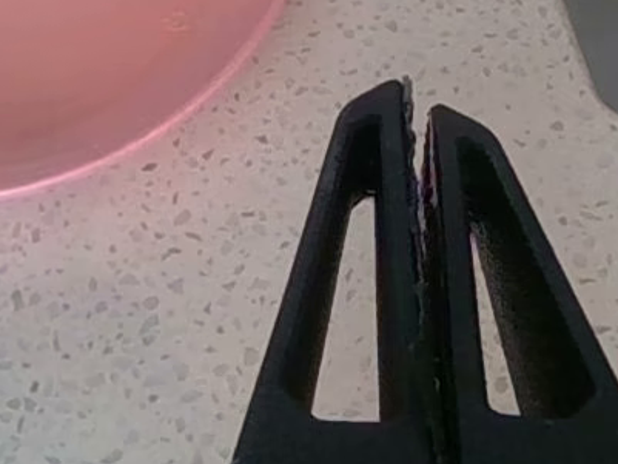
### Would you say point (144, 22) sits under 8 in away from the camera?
No.

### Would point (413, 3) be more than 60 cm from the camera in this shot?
No.

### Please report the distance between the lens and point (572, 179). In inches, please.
11.8

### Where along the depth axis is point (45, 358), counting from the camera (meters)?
0.284

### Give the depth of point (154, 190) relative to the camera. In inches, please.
12.0

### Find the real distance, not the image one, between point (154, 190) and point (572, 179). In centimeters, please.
12.5

